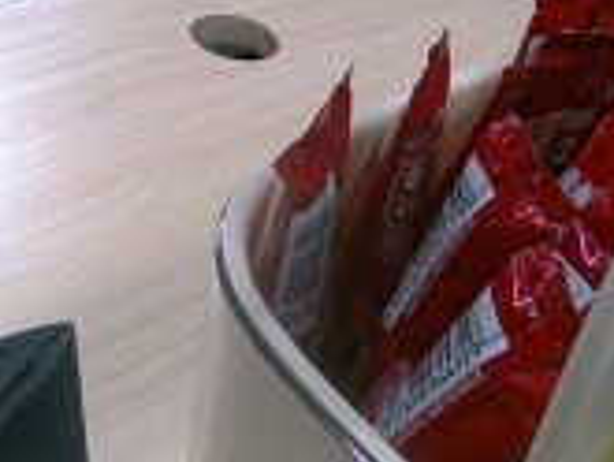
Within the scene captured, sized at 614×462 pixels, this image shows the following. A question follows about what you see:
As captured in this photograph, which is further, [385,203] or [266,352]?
[385,203]

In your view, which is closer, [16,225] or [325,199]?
[325,199]

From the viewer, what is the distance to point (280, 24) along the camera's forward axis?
1.583 ft

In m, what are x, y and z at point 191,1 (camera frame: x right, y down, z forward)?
(-0.066, -0.130, 0.480)

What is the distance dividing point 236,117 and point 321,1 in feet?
0.493

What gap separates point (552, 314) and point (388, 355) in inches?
1.75

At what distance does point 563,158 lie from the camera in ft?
0.600

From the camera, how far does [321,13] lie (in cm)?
50.5

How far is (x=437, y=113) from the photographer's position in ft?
0.462

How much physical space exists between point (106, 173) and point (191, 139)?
4.8cm

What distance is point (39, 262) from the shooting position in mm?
302

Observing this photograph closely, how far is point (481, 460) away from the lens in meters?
0.118

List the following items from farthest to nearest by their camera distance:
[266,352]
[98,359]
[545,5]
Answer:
[98,359], [545,5], [266,352]

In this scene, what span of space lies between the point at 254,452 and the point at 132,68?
31.8 cm

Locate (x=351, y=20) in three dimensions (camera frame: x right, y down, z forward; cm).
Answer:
(2.7, -12.6, 50.5)

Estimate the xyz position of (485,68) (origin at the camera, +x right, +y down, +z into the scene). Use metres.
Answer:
(0.037, -0.034, 0.174)

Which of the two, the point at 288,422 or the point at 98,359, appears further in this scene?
the point at 98,359

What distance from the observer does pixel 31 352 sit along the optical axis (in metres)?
0.084

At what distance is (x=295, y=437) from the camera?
11.4 cm

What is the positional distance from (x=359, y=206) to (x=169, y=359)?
0.151 metres

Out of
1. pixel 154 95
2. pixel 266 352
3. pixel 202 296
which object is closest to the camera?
pixel 266 352

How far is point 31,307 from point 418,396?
196 mm

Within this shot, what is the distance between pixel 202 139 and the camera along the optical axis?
15.01 inches
